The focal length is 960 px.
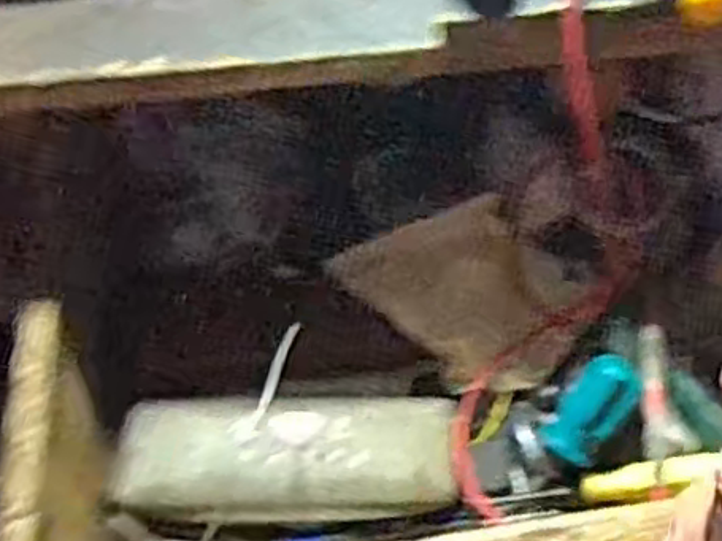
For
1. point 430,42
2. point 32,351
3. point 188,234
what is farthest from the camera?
point 188,234

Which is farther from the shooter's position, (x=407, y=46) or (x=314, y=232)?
(x=314, y=232)

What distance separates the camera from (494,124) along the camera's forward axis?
506 mm

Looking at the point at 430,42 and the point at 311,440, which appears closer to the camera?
the point at 430,42

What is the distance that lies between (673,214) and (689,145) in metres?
0.04

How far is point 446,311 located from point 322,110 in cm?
11.9

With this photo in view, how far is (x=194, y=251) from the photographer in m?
0.49

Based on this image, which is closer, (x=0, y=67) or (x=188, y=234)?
(x=0, y=67)

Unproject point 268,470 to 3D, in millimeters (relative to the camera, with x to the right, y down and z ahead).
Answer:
(-39, 91, 456)

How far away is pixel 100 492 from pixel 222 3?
22.7 centimetres

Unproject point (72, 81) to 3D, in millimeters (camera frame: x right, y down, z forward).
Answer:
(-106, -72, 392)

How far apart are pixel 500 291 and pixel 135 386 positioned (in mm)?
184

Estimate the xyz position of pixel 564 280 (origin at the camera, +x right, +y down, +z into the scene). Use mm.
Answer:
(110, 5, 508)

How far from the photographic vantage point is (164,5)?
409 mm

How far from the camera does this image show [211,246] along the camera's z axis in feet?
1.60

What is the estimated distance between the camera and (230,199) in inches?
19.23

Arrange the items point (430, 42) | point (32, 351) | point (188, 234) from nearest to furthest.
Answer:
point (430, 42) → point (32, 351) → point (188, 234)

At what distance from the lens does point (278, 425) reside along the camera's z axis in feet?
1.52

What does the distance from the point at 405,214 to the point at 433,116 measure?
0.174 ft

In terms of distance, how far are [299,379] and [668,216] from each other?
21.5 cm

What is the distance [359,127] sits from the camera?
49.1cm

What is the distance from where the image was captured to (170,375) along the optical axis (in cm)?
48.4

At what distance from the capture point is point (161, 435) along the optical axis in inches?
18.37
